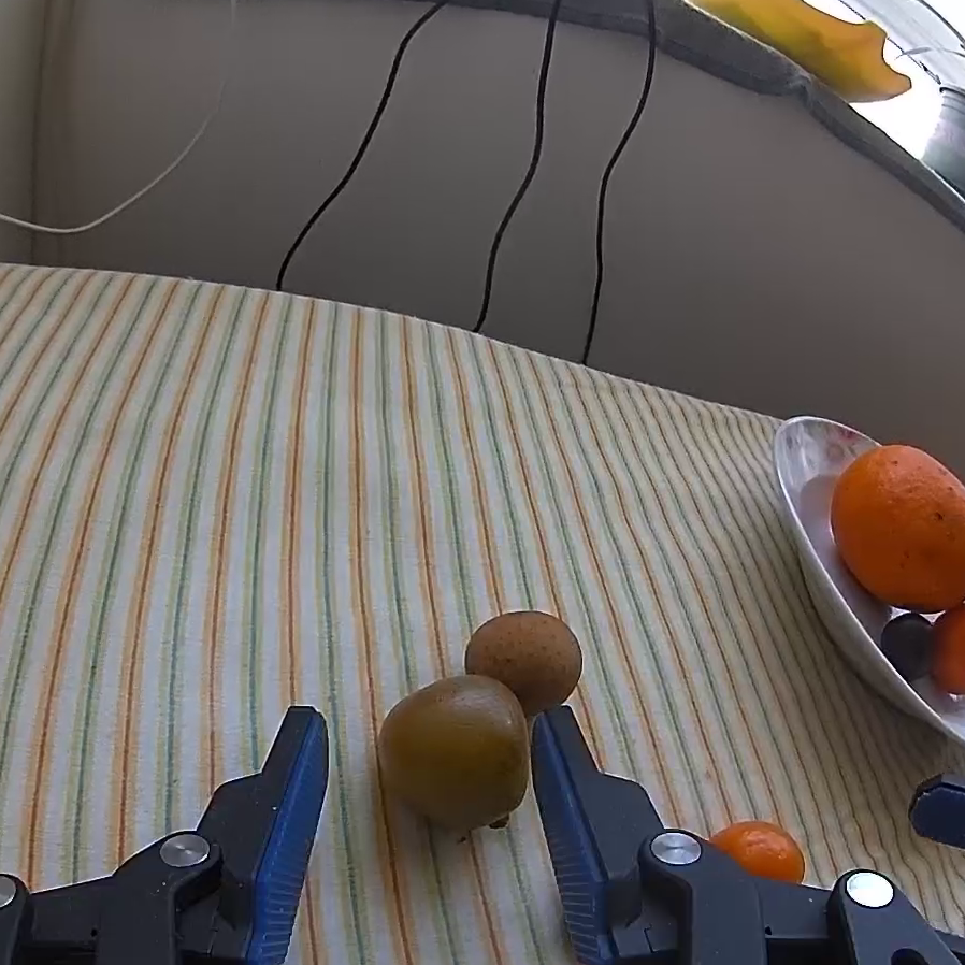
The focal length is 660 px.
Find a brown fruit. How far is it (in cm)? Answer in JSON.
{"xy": [529, 652], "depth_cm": 14.5}
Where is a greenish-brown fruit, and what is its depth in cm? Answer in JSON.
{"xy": [451, 749], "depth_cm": 11.9}
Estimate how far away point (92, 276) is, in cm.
22.2
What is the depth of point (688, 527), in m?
0.228
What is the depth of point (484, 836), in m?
0.134
